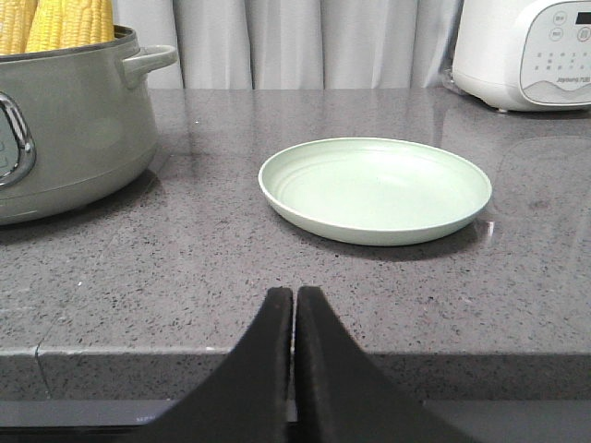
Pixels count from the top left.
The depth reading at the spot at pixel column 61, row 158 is 0.349 metres.
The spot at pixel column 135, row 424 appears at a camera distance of 0.281 metres.
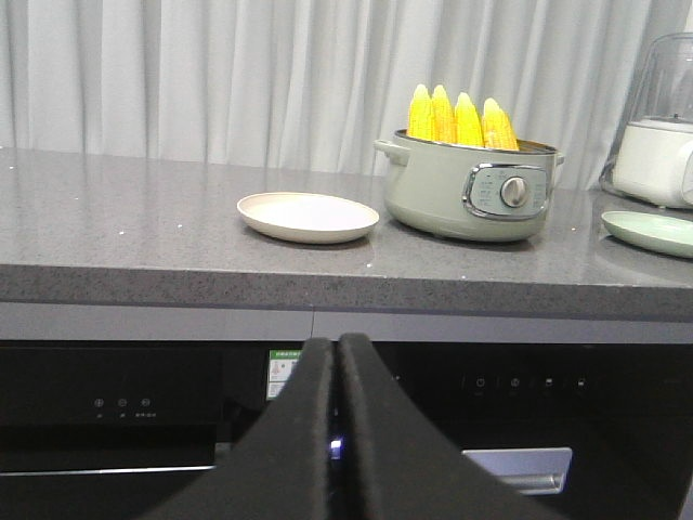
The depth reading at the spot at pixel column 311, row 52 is 1.122 metres.
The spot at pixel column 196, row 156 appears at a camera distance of 1.159 metres.
